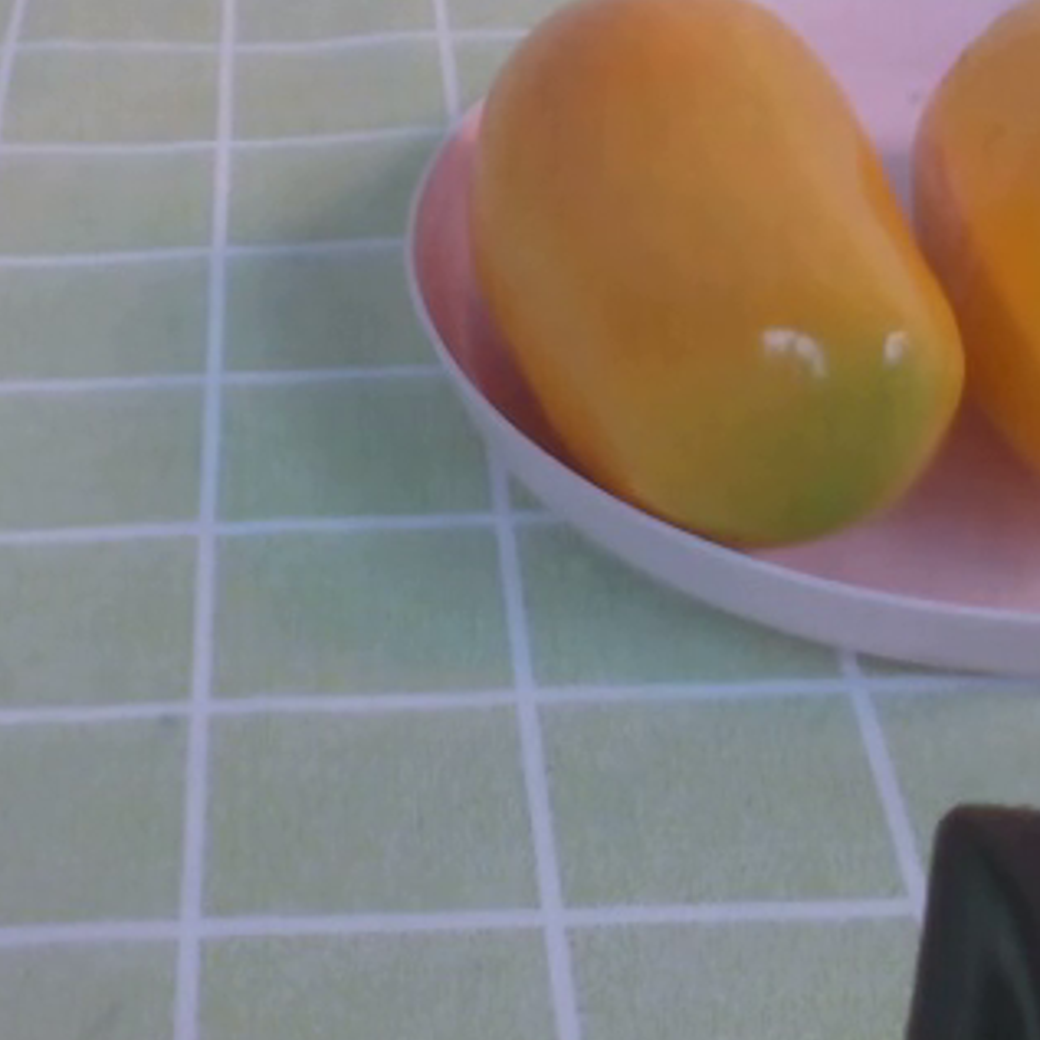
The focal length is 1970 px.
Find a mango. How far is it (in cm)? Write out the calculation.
Location: (720, 313)
Endpoints: (516, 356), (887, 180)
Span in the image = √((887 − 516)² + (356 − 180)²) = 411 px
True span ≈ 6.0 cm
Distance = focal length × true span / span in the image = 1970 × 6.0 / 411 = 28.8 cm
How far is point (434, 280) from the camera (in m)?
0.340
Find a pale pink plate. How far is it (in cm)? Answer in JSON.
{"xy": [992, 572], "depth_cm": 30.2}
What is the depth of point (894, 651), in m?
0.282
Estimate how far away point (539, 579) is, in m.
0.308
